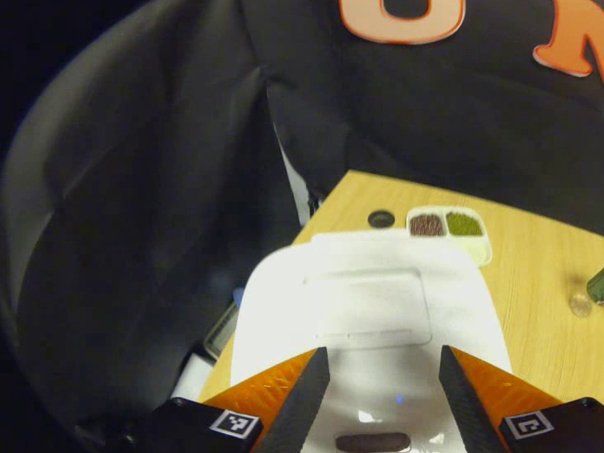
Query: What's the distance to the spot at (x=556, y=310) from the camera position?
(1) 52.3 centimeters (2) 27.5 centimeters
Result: 2
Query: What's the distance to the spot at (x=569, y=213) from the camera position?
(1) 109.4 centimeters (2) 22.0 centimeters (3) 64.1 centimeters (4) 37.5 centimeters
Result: 4
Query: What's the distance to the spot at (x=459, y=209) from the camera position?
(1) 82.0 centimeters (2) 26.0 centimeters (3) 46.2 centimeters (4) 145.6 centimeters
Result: 3
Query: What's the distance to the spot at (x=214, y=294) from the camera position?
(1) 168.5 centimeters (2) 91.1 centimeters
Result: 2
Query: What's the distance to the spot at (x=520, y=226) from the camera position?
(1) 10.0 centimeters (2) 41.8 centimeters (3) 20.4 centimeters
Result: 2
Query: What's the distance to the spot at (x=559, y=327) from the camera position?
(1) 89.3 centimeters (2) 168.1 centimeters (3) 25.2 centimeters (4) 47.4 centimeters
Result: 3
